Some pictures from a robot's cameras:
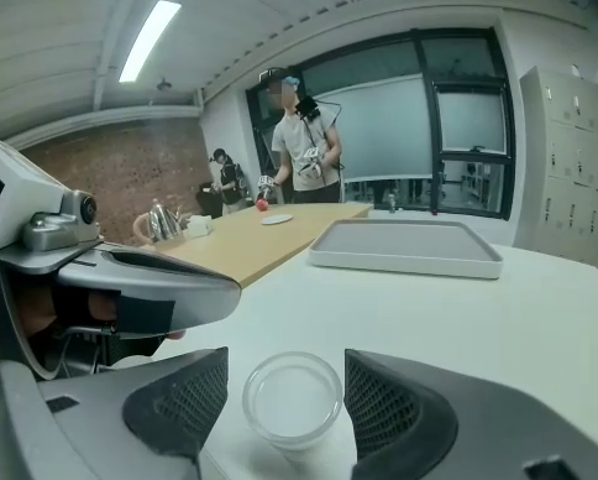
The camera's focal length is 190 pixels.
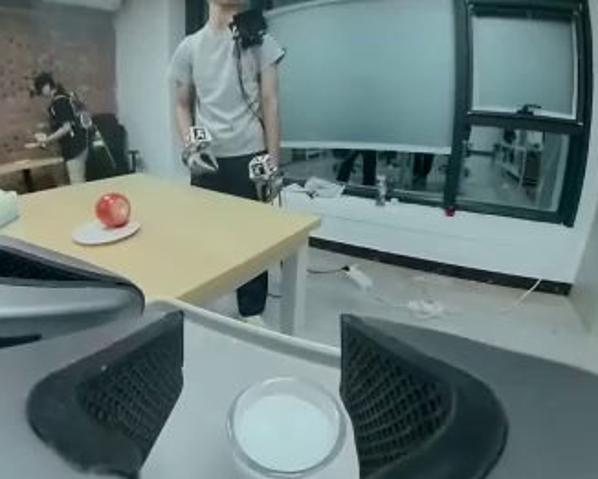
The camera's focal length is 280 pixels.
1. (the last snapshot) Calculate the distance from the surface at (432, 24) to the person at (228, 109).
Just about 167 cm.
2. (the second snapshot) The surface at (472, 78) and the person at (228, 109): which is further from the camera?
The surface at (472, 78), I'd say.
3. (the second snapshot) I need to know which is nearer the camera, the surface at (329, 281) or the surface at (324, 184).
Closer: the surface at (329, 281)
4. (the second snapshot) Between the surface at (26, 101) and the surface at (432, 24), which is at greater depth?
My answer is the surface at (26, 101).
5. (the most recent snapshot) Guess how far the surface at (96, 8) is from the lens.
Close to 202 cm.
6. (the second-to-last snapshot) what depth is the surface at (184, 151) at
Approximately 296 cm.
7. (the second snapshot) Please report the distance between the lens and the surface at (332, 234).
Close to 207 cm.
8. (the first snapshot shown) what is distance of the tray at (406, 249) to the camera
Depth: 38 cm.
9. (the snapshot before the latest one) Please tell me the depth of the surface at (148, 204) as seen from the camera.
251 cm or so.
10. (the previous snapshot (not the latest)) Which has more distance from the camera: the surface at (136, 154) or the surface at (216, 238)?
The surface at (136, 154), by depth.
